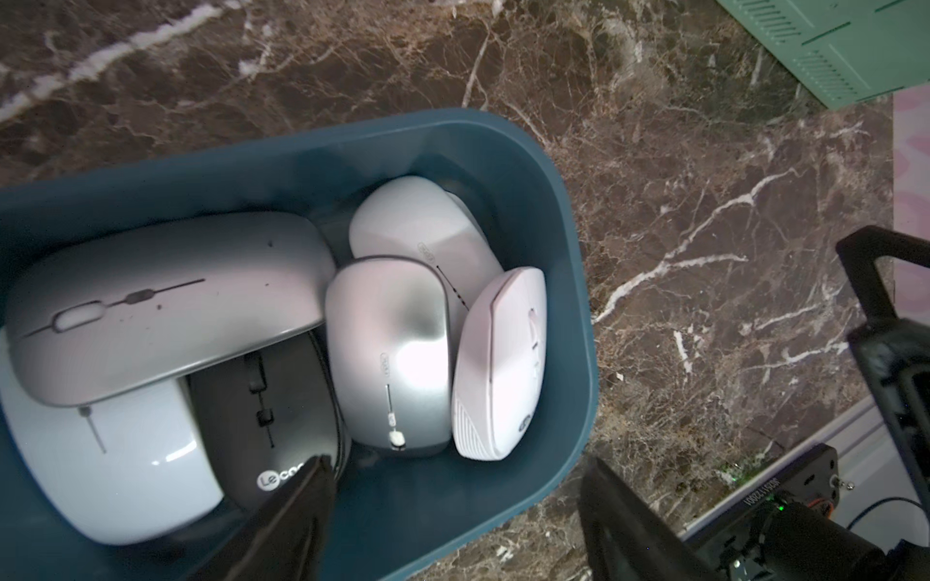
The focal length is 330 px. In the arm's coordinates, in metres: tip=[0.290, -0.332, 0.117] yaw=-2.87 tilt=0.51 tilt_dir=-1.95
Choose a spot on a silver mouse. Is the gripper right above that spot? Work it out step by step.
Silver mouse: pixel (392, 352)
Where the gripper would land: (414, 398)
Error right in the picture: about -0.010 m
Error up in the picture: about 0.020 m
Picture right, in the arm's axes = (cos(yaw), sin(yaw)) = (cos(-2.87), sin(-2.87)) = (-0.963, -0.268)
Picture up, in the arm's axes = (-sin(yaw), cos(yaw)) = (0.268, -0.963)
Move = error right * picture right + error up * picture up = -0.010 * (-0.963, -0.268) + 0.020 * (0.268, -0.963) = (0.015, -0.017) m
Goal = tip + move = (0.290, -0.332) + (0.015, -0.017) = (0.305, -0.349) m
Length of the move = sqrt(0.015^2 + (-0.017)^2) = 0.023 m
Lined up (within 0.02 m)? 0.023 >= 0.02, so no
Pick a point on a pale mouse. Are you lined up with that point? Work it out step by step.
Pale mouse: pixel (503, 362)
Where the gripper would land: (414, 398)
Error right in the picture: about 0.034 m
Error up in the picture: about 0.018 m
Picture right, in the arm's axes = (cos(yaw), sin(yaw)) = (cos(-2.87), sin(-2.87)) = (-0.963, -0.268)
Picture up, in the arm's axes = (-sin(yaw), cos(yaw)) = (0.268, -0.963)
Move = error right * picture right + error up * picture up = 0.034 * (-0.963, -0.268) + 0.018 * (0.268, -0.963) = (-0.028, -0.026) m
Goal = tip + move = (0.290, -0.332) + (-0.028, -0.026) = (0.262, -0.358) m
Length of the move = sqrt((-0.028)^2 + (-0.026)^2) = 0.038 m
Lined up (within 0.02 m)? 0.038 >= 0.02, so no
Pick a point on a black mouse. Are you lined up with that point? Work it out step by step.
Black mouse: pixel (272, 417)
Where the gripper would land: (414, 398)
Error right in the picture: about -0.062 m
Error up in the picture: about -0.008 m
Picture right, in the arm's axes = (cos(yaw), sin(yaw)) = (cos(-2.87), sin(-2.87)) = (-0.963, -0.268)
Picture up, in the arm's axes = (-sin(yaw), cos(yaw)) = (0.268, -0.963)
Move = error right * picture right + error up * picture up = -0.062 * (-0.963, -0.268) + (-0.008) * (0.268, -0.963) = (0.058, 0.024) m
Goal = tip + move = (0.290, -0.332) + (0.058, 0.024) = (0.348, -0.308) m
Length of the move = sqrt(0.058^2 + 0.024^2) = 0.063 m
Lined up (within 0.02 m)? 0.063 >= 0.02, so no
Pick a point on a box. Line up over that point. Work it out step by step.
Box: pixel (302, 166)
Where the gripper would land: (414, 398)
Error right in the picture: about -0.043 m
Error up in the picture: about 0.091 m
Picture right, in the arm's axes = (cos(yaw), sin(yaw)) = (cos(-2.87), sin(-2.87)) = (-0.963, -0.268)
Picture up, in the arm's axes = (-sin(yaw), cos(yaw)) = (0.268, -0.963)
Move = error right * picture right + error up * picture up = -0.043 * (-0.963, -0.268) + 0.091 * (0.268, -0.963) = (0.066, -0.076) m
Goal = tip + move = (0.290, -0.332) + (0.066, -0.076) = (0.356, -0.408) m
Length of the move = sqrt(0.066^2 + (-0.076)^2) = 0.101 m
Lined up already (within 0.02 m)? 0.101 >= 0.02, so no
